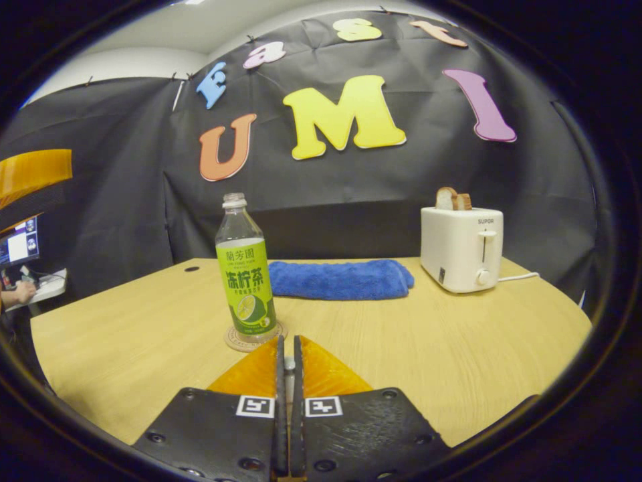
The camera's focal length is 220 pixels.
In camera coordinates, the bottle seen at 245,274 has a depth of 22.8 cm.
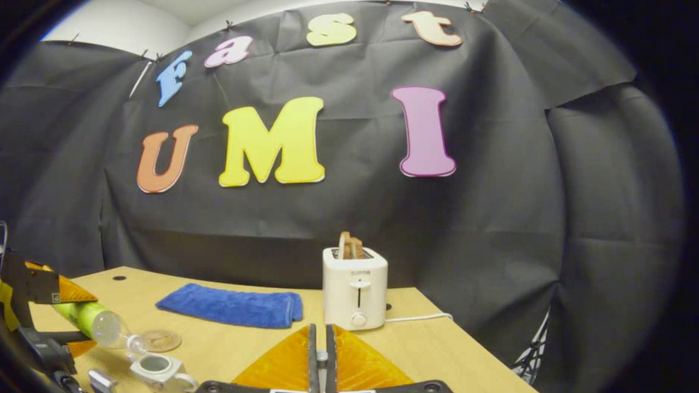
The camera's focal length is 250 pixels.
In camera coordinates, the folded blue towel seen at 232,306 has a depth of 44.7 cm.
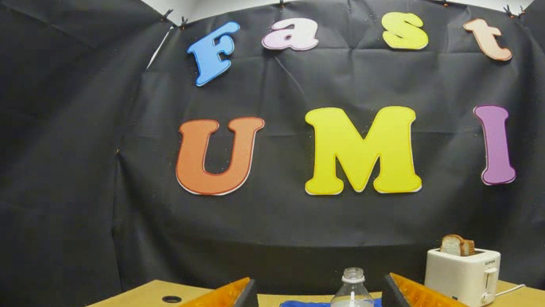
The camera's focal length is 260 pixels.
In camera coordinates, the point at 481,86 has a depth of 67.2 cm.
